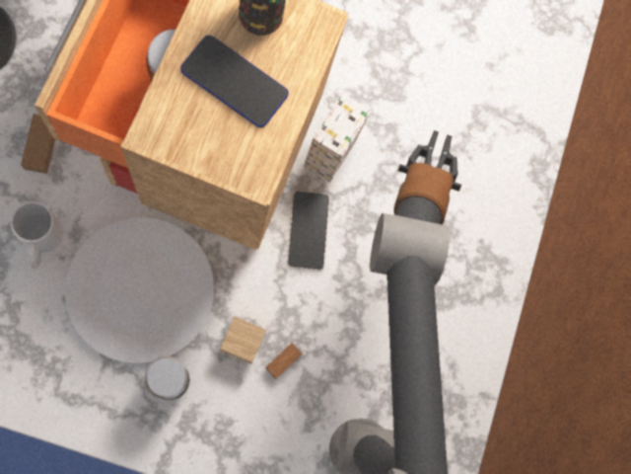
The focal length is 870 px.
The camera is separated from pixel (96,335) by 1.44 metres.
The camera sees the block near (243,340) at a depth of 1.43 metres.
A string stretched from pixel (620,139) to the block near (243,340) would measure 0.68 metres.
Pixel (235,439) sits 1.45 metres from the camera.
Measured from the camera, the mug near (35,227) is 1.48 metres away.
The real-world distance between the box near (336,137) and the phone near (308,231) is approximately 0.20 metres.
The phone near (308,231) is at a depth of 1.53 metres.
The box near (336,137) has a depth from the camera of 1.41 metres.
